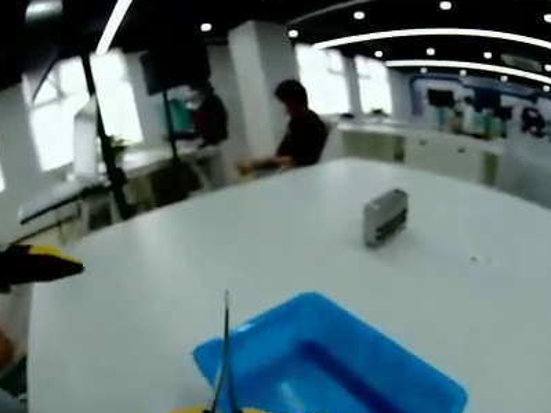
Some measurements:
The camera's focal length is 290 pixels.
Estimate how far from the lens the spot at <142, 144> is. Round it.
Close to 3.9 metres.
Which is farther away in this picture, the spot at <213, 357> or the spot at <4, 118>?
The spot at <4, 118> is the farther one.
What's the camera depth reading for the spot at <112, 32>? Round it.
Looks like 2.7 metres.
